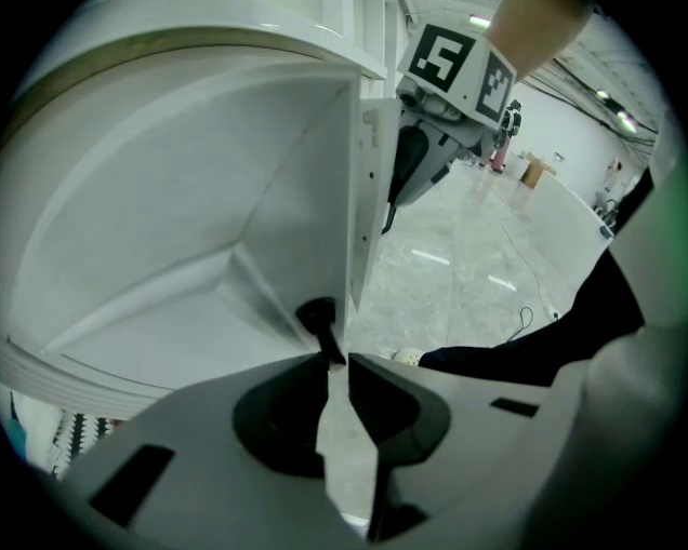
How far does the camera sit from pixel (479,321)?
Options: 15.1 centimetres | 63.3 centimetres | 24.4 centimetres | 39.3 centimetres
63.3 centimetres
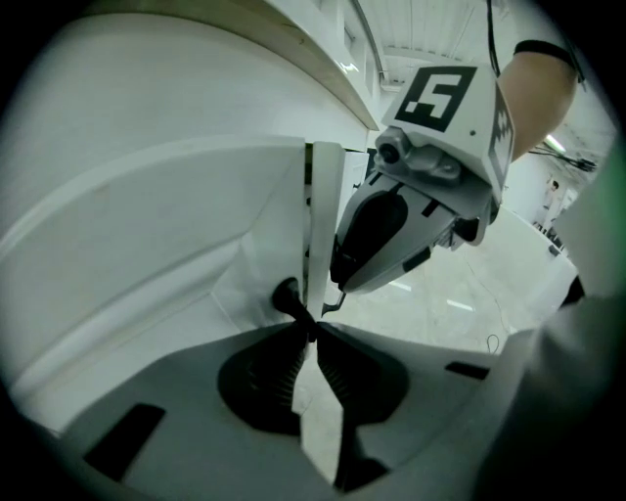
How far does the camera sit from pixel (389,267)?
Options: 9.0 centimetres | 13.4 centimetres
9.0 centimetres
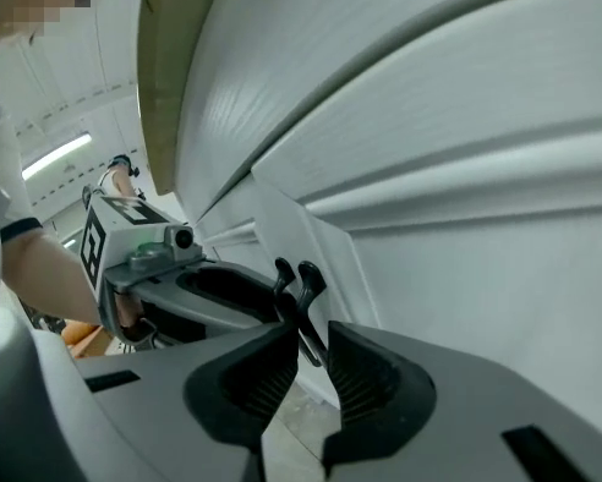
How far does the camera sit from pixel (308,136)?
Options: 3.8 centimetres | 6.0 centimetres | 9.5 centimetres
6.0 centimetres
